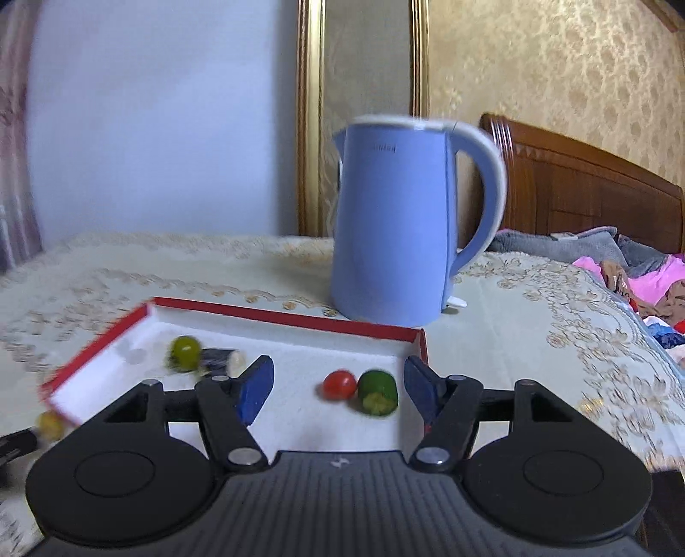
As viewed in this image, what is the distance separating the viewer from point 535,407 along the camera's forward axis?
75 mm

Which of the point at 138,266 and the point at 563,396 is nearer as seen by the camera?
the point at 563,396

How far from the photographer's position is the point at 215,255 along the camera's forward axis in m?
0.561

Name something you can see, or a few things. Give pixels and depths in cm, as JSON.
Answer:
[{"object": "tomato", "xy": [339, 384], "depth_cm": 24.6}, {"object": "tray", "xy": [278, 318], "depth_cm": 32.0}]

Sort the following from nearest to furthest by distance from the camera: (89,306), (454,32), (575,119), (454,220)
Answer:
(454,220) → (89,306) → (454,32) → (575,119)

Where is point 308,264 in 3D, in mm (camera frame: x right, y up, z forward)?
(-51, 35, 521)

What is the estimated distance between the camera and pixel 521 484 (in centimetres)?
4.3

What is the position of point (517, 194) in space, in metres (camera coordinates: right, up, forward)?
(0.619, 0.319, 0.963)

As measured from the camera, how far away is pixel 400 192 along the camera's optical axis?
314mm

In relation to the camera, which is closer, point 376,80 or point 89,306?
point 89,306

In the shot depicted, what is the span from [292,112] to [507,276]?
0.834 metres

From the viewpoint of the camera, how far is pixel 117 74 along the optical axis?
777 mm

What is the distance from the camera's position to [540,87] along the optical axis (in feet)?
2.947

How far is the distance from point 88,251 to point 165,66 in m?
0.719

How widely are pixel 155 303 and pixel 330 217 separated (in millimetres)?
741

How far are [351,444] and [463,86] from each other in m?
1.143

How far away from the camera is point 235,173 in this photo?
1.001 m

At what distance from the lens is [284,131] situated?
3.147ft
